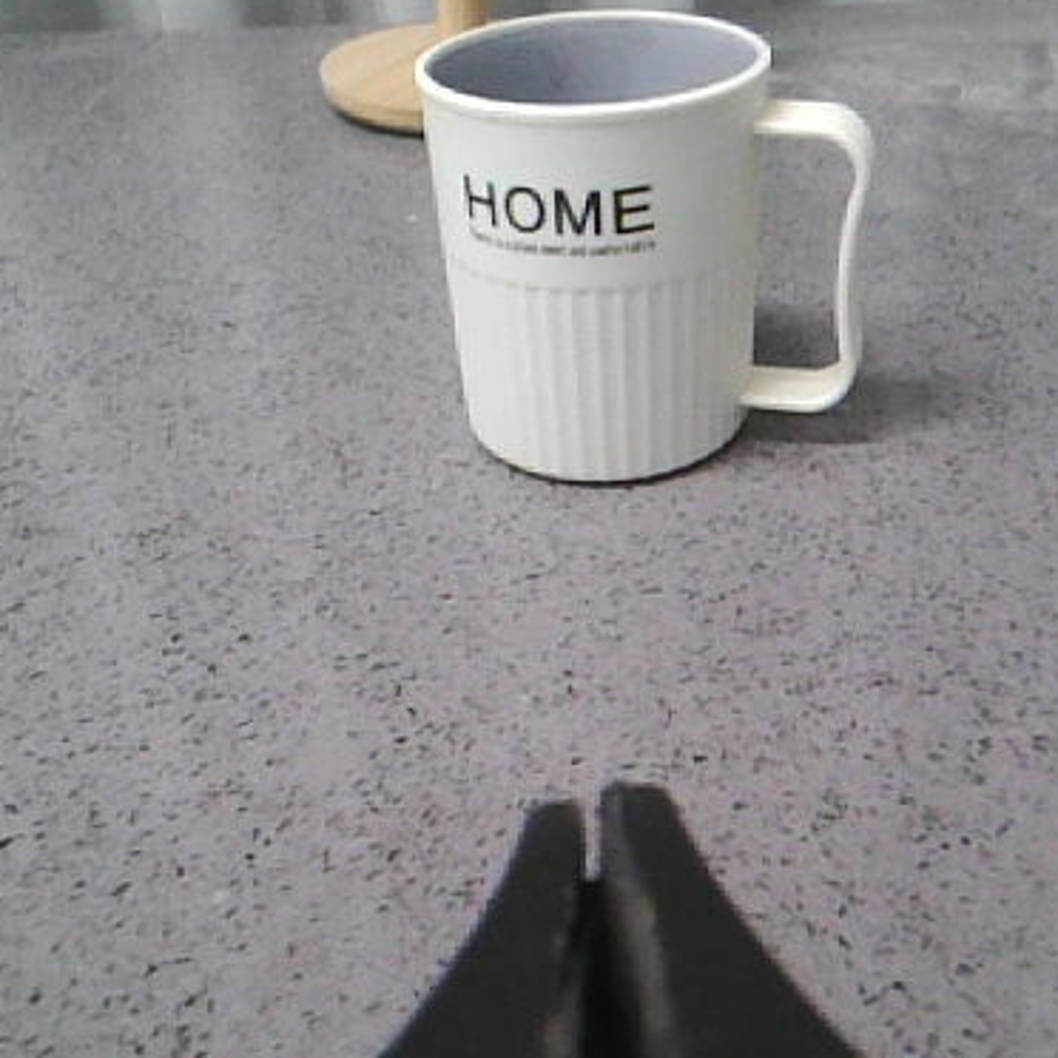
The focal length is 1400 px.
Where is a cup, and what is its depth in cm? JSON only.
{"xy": [590, 135], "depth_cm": 30.2}
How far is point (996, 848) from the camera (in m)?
0.25
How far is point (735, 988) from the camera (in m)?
0.08
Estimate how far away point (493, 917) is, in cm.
9.2
